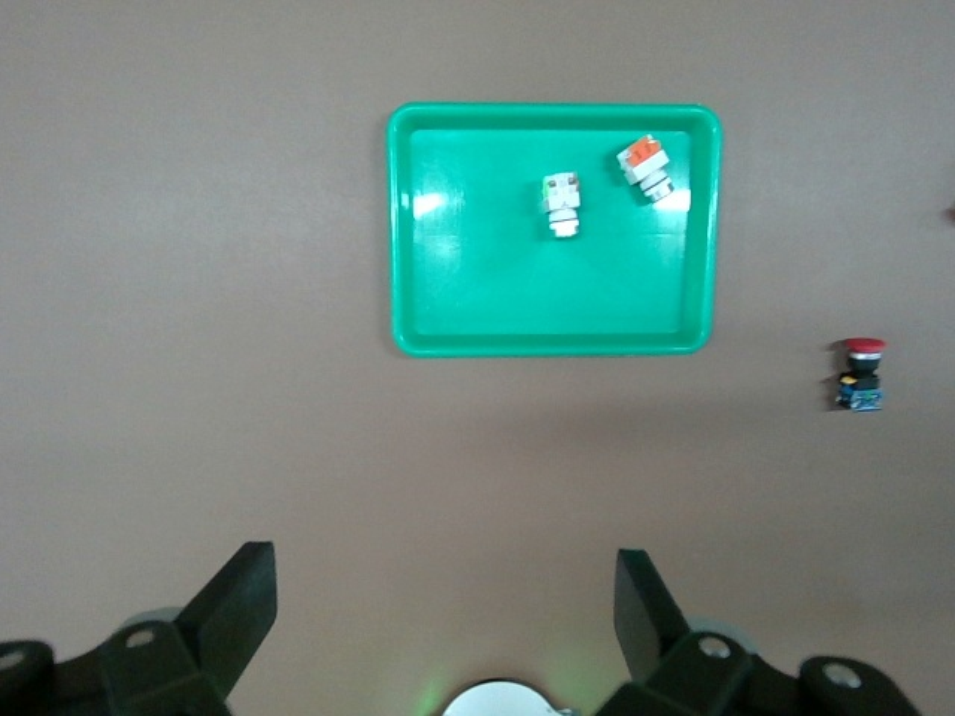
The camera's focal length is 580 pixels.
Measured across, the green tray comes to 33 centimeters.
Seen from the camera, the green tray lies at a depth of 62 centimeters.
